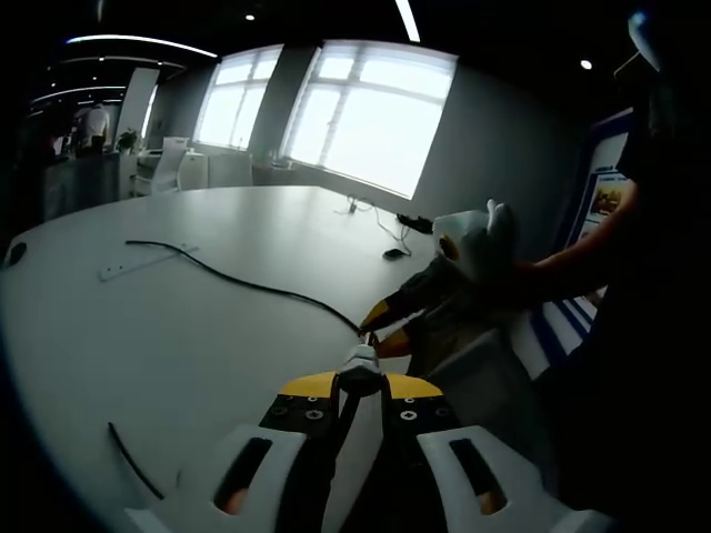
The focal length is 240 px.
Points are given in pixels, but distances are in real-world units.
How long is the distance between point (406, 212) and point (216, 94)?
4.234 m

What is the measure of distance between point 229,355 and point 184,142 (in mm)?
3689

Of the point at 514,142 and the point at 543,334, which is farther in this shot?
the point at 514,142

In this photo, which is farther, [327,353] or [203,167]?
[203,167]

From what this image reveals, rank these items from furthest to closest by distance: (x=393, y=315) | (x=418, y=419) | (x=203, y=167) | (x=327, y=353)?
(x=203, y=167) > (x=327, y=353) > (x=393, y=315) > (x=418, y=419)

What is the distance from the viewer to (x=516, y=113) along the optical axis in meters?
1.539

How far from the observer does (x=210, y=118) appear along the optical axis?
3.069 m

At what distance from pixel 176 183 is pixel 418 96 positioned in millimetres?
2899

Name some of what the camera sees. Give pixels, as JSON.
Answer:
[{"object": "gland", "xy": [358, 361]}]

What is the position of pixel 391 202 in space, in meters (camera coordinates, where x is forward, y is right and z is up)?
(2.351, 0.335, 0.685)

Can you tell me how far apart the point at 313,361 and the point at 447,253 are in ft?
0.848

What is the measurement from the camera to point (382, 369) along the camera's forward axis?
0.375m

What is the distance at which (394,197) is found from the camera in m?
2.319

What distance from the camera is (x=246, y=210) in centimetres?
90.1

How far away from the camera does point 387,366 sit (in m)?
0.382

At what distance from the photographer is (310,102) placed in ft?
7.898

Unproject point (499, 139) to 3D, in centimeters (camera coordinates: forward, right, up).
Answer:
(171.2, 134.6, 124.4)

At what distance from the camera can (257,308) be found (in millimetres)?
412
